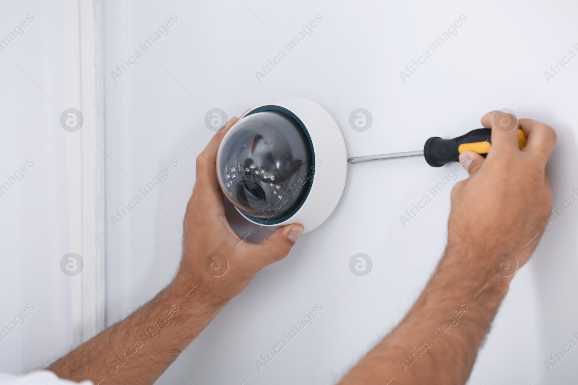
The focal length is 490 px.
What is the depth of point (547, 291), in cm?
48.6
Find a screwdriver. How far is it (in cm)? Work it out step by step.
Location: (446, 149)
Endpoints: (349, 161), (524, 135)
Size in the image = sqrt((524 - 349)^2 + (161 - 135)^2) = 177 px
Actual size ≈ 18.2 cm
Depth = focal length * actual size / size in the image = 490 * 18.2 / 177 = 50.4 cm
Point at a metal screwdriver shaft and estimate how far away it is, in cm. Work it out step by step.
Location: (386, 156)
Endpoints: (347, 160), (423, 152)
Size in the image = sqrt((423 - 347)^2 + (160 - 152)^2) = 76 px
Actual size ≈ 8.9 cm
Depth = focal length * actual size / size in the image = 490 * 8.9 / 76 = 57.4 cm
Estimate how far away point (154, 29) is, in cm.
81.7
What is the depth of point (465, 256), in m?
0.47
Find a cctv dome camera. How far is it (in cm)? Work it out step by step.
Location: (284, 163)
Endpoints: (232, 203), (336, 124)
Size in the image = sqrt((336 - 232)^2 + (203 - 124)^2) = 131 px
Actual size ≈ 15.6 cm
Depth = focal length * actual size / size in the image = 490 * 15.6 / 131 = 58.4 cm
